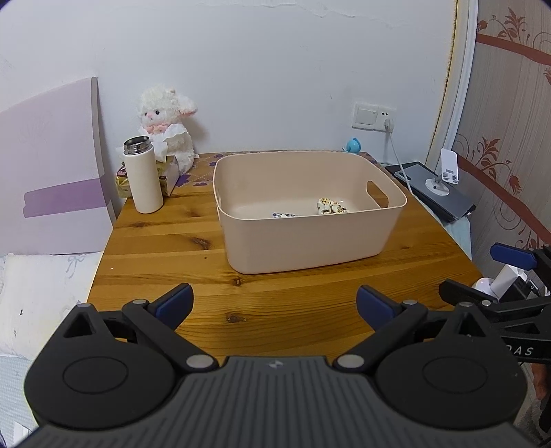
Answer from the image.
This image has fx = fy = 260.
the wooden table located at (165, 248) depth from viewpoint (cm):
42.1
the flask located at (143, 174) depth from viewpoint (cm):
44.0
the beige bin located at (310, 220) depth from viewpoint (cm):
31.8
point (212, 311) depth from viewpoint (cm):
33.3
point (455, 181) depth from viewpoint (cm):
66.7
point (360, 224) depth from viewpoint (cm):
34.9
